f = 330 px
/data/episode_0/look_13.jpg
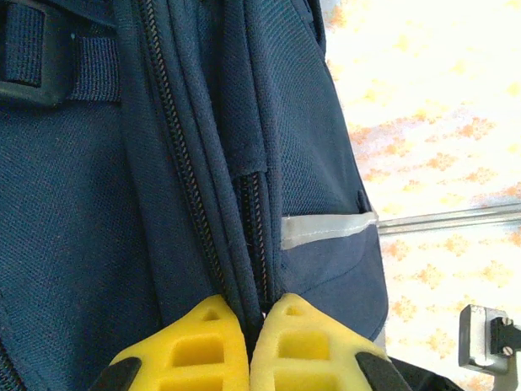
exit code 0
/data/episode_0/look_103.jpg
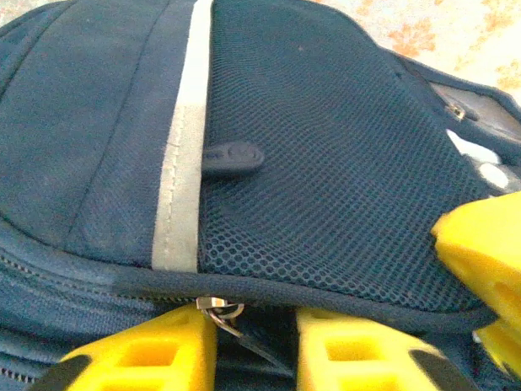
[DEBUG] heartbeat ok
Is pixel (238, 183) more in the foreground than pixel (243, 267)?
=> no
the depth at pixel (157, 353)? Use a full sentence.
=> Pixel (157, 353) lies at roughly 0.069 m from the camera.
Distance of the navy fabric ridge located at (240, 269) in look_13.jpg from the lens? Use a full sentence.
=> The navy fabric ridge located at (240, 269) in look_13.jpg lies at roughly 0.083 m from the camera.
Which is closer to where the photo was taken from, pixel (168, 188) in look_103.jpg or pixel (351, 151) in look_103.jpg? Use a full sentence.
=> Between pixel (168, 188) in look_103.jpg and pixel (351, 151) in look_103.jpg, the one that comes first in depth is pixel (168, 188) in look_103.jpg.
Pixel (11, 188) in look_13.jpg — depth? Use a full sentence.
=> The camera is separated from pixel (11, 188) in look_13.jpg by 0.100 m.
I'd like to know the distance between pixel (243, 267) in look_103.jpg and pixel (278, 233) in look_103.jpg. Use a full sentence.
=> Pixel (243, 267) in look_103.jpg and pixel (278, 233) in look_103.jpg are 0.015 m apart.
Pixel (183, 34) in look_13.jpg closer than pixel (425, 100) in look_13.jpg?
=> yes
